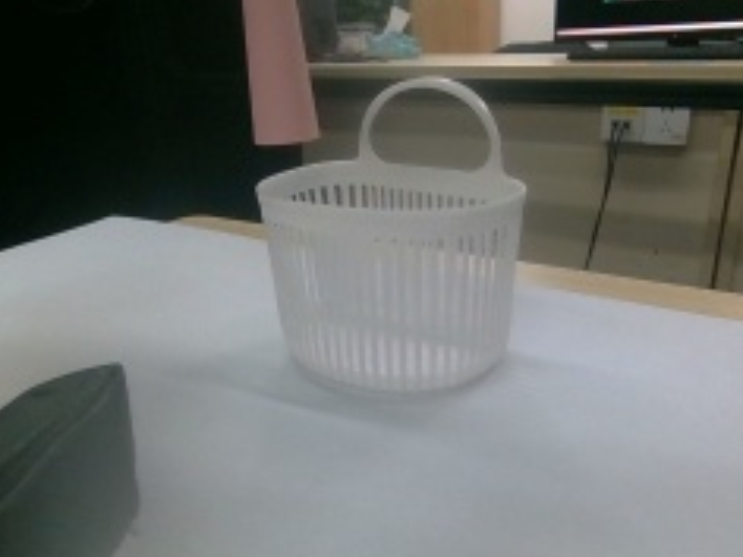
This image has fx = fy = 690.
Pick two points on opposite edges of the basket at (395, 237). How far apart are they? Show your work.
Physical size ≈ 12.4 cm
Opposite edges: (273, 260), (521, 218)
Apparent size = √((521 − 273)² + (260 − 218)²) = 252 px
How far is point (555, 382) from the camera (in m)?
0.348
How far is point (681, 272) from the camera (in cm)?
147.4
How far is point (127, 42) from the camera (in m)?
1.204
